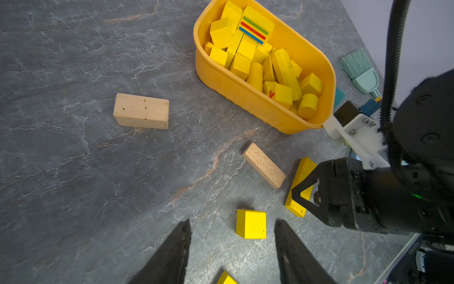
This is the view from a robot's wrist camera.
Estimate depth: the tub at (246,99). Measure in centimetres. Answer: 24.3 cm.
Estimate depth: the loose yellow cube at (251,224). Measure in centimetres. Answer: 20.1 cm.
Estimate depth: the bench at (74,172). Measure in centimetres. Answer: 18.1 cm.
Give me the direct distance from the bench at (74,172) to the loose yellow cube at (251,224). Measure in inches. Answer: 8.5 in.
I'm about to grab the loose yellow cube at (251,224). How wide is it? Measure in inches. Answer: 1.6 in.
